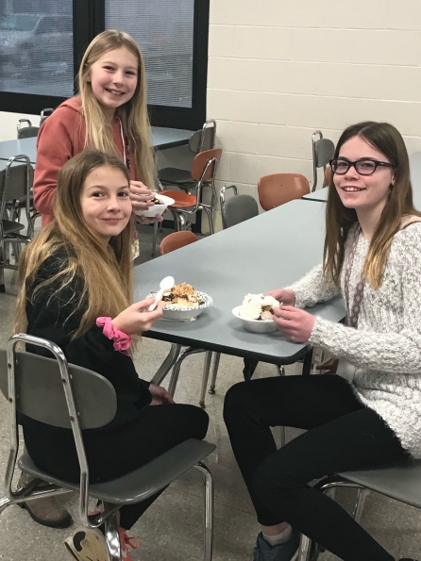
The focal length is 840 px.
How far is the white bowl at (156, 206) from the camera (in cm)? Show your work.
Endpoints: (164, 194), (139, 221)
True size ≈ 10.3 cm
Apparent size = √((164 - 139)² + (221 - 194)²) = 37 px
Depth = focal length × true size / apparent size = 840 × 10.3 / 37 = 233.8 cm
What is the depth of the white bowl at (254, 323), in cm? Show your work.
Endpoints: (232, 312), (272, 313)
True size ≈ 9.7 cm
Apparent size = √((272 - 232)² + (313 - 312)²) = 40 px
Depth = focal length × true size / apparent size = 840 × 9.7 / 40 = 203.7 cm
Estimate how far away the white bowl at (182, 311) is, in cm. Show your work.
Endpoints: (161, 316), (212, 300)
True size ≈ 13.2 cm
Apparent size = √((212 - 161)² + (316 - 300)²) = 53 px
Depth = focal length × true size / apparent size = 840 × 13.2 / 53 = 209.2 cm
